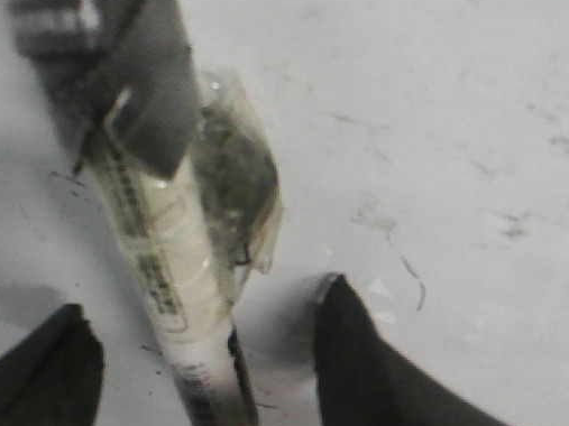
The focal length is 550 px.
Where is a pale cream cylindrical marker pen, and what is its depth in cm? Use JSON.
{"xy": [187, 299], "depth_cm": 9.4}
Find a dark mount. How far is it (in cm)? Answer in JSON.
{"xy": [103, 54], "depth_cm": 6.7}
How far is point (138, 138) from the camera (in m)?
0.075
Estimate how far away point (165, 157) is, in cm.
7.9
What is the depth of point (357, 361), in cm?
9.5
